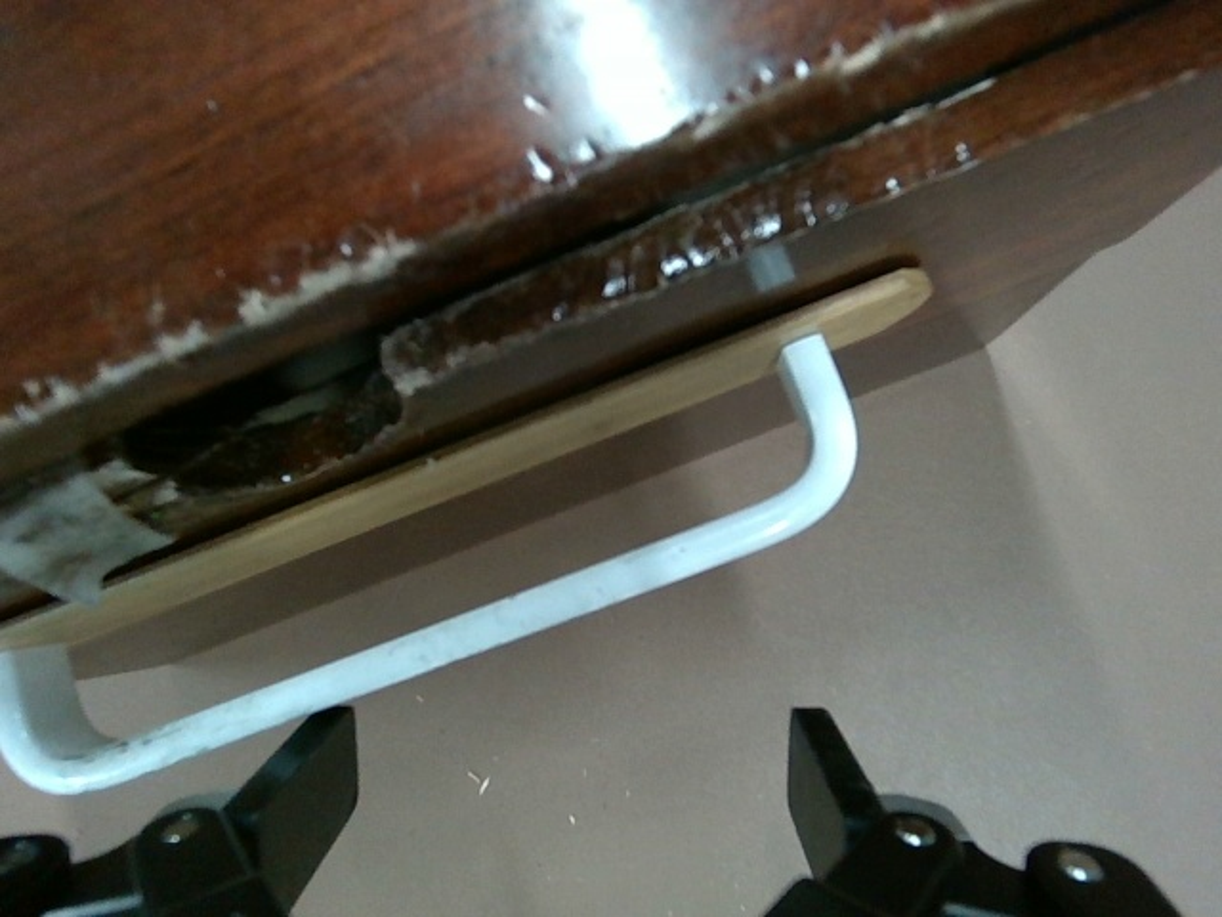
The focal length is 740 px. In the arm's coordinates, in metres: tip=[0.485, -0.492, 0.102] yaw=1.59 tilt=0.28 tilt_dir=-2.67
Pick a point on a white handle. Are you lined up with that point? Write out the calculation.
White handle: pixel (52, 746)
Spot straight below the gripper: (629, 683)
Gap right in the image ≈ -0.087 m
Gap up in the image ≈ 0.009 m, after correcting for the viewing angle (in raw pixels, the point is below the landing spot)
Image right, in the arm's axes = (cos(yaw), sin(yaw)) = (cos(1.59), sin(1.59)) = (-0.019, 1.000)
Image up, in the arm's axes = (-sin(yaw), cos(yaw)) = (-1.000, -0.019)
Move = gap right · image right + gap up · image up = -0.087 · (-0.019, 1.000) + 0.009 · (-1.000, -0.019) = (-0.007, -0.087) m
Goal = tip + move = (0.485, -0.492) + (-0.007, -0.087) = (0.478, -0.579) m
Length of the move = √((-0.007)² + (-0.087)²) = 0.087 m
Lined up (within 0.02 m)? 0.087 ≥ 0.02, so no
